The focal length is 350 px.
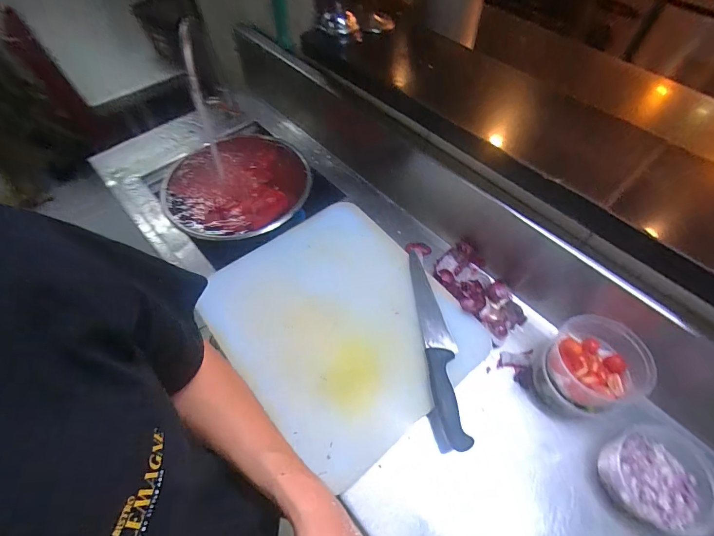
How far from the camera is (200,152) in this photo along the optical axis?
2.602ft

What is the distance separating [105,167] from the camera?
75.5 centimetres

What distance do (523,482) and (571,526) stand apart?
0.220 ft

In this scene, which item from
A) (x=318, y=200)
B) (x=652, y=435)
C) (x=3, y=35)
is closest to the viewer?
(x=652, y=435)

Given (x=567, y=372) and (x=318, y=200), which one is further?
(x=318, y=200)

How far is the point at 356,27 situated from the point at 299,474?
0.710 metres

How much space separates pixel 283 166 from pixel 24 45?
1.920 m

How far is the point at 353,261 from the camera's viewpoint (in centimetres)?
62.2

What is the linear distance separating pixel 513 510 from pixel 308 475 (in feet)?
1.011

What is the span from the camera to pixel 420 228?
71.9cm

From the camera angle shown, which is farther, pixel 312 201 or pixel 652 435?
pixel 312 201

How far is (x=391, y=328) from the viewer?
0.561 m

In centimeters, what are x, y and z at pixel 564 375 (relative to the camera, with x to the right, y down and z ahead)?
(28.3, 14.7, 48.3)

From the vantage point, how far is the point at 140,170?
2.535 feet

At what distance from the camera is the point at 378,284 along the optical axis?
1.971 ft

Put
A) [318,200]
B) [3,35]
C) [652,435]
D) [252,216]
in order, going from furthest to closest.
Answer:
[3,35] > [318,200] > [252,216] > [652,435]

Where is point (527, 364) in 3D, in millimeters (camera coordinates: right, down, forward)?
(268, 151, 555)

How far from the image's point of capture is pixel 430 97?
87.1 centimetres

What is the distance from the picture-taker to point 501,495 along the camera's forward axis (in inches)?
18.91

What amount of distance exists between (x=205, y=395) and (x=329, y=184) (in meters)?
0.555

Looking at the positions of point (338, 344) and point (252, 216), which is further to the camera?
point (252, 216)

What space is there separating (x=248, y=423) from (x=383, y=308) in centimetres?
28.2

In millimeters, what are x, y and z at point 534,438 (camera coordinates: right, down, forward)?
(255, 245, 509)
